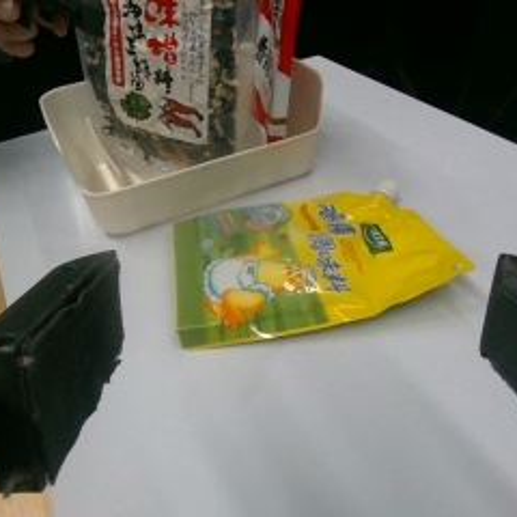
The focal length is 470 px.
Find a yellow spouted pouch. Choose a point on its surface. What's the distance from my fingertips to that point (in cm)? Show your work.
Where the fingertips would meet: at (292, 293), depth ≈ 11.2 cm
Yellow spouted pouch: at (298, 266), depth ≈ 33.3 cm
Forward = object depth − fingertip depth = 33.3 − 11.2 = 22.1 cm
Right of the fingertips ≈ 2.2 cm
Down from the fingertips ≈ -0.3 cm
Straight-line distance = √(forward² + right² + down²) = √(22.1² + 2.2² + (-0.3)²) = 22.2 cm
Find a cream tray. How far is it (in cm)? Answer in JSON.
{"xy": [143, 203], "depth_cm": 38.1}
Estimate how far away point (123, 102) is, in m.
0.414
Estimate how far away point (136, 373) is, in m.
0.301
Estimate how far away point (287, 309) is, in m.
0.311
